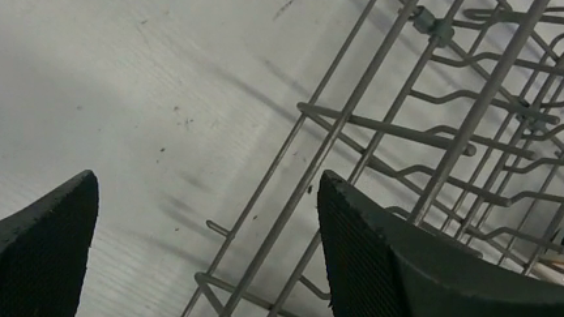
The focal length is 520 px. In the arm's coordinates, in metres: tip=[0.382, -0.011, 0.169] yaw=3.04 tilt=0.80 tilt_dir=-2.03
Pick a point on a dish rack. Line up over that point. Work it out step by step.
Dish rack: at (528, 148)
Spot straight below the gripper: (119, 145)
Error right in the image ≈ 0.296 m
Error up in the image ≈ -0.011 m
Image right, in the arm's axes = (cos(yaw), sin(yaw)) = (cos(3.04), sin(3.04)) = (-0.995, 0.101)
Image up, in the arm's axes = (-sin(yaw), cos(yaw)) = (-0.101, -0.995)
Move = error right * image right + error up * image up = 0.296 * (-0.995, 0.101) + (-0.011) * (-0.101, -0.995) = (-0.293, 0.041) m
Target = tip + move = (0.382, -0.011) + (-0.293, 0.041) = (0.089, 0.030) m
Length of the move = sqrt((-0.293)^2 + 0.041^2) = 0.296 m
Lined up before moving (within 0.02 m)? 0.296 >= 0.02, so no
